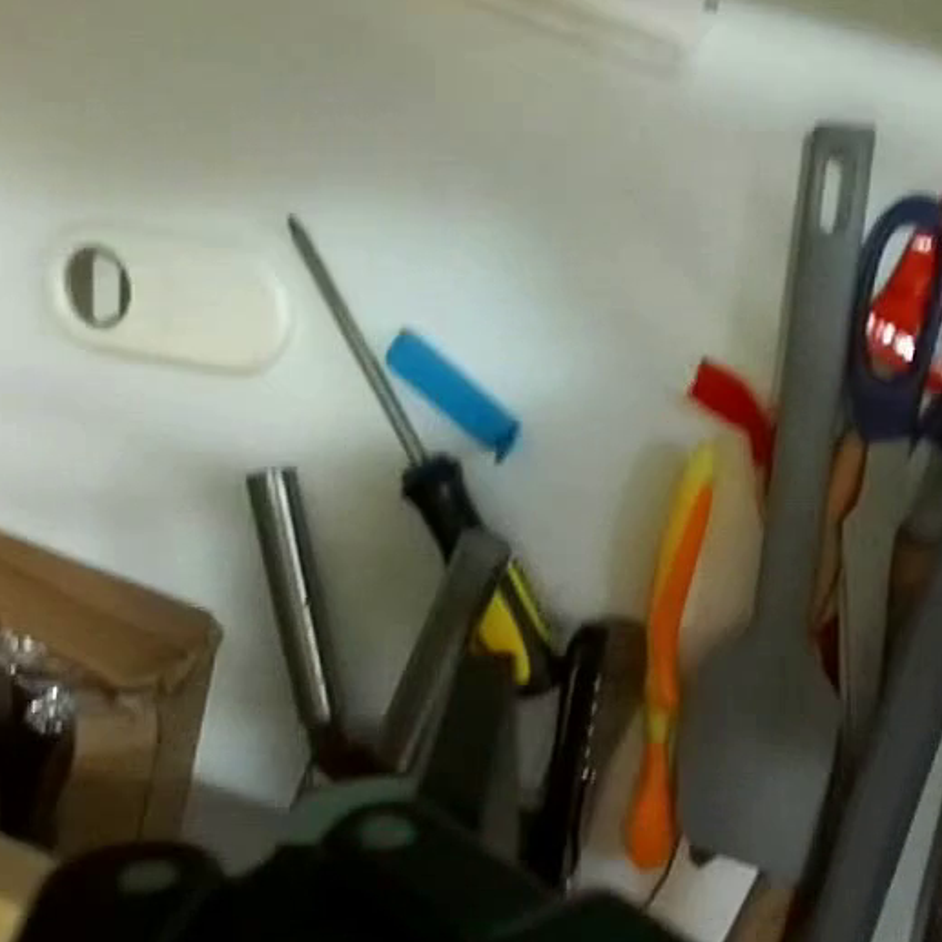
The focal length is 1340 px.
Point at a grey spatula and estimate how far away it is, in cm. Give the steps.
Position in the image: (760, 720)
Opposite edges: (739, 860), (847, 128)
Size in pixels = √((847 − 739)² + (860 − 128)²) = 740 px
Actual size ≈ 25.4 cm
Distance from the camera = focal length × actual size / size in pixels = 1340 × 25.4 / 740 = 46.0 cm
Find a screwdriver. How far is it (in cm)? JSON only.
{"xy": [516, 605], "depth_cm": 48.0}
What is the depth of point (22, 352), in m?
0.539
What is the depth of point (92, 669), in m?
0.506
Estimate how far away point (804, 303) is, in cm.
43.7
